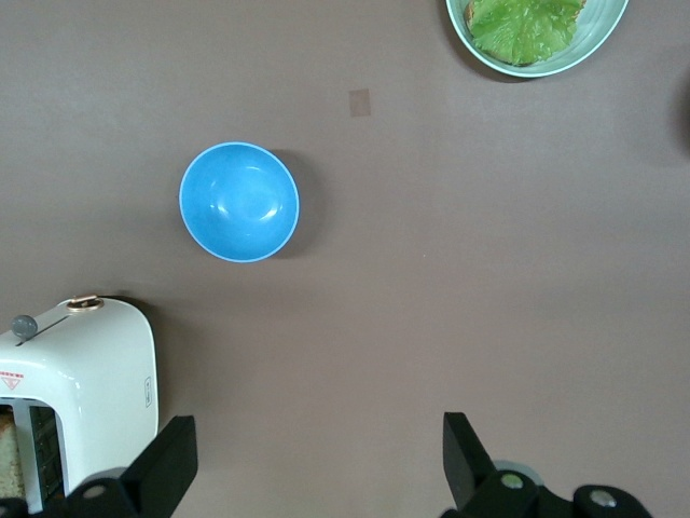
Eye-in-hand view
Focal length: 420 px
Q: Using a camera-centered coordinate system with x right, y down, z forward, where is the white toaster, in inches?
A: (-10.8, 4.8, 16.6)
